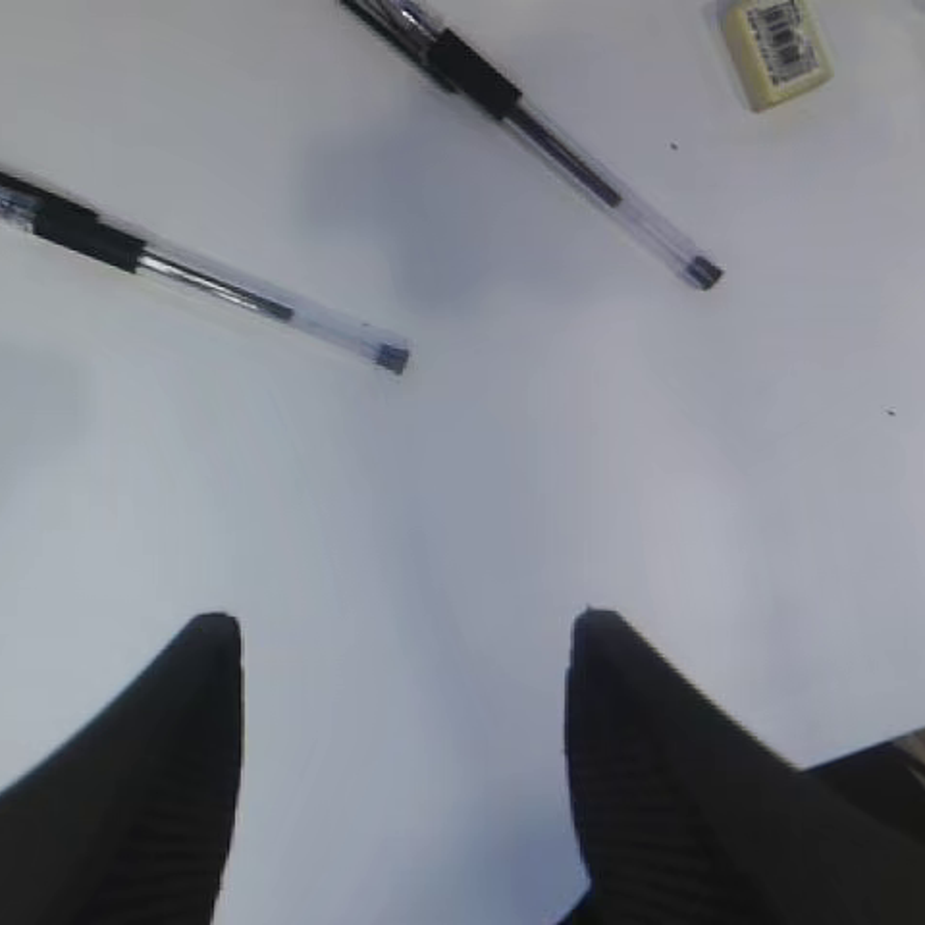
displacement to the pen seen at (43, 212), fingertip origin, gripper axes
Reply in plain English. About 10.0cm left, 3.4cm up and 16.9cm forward.
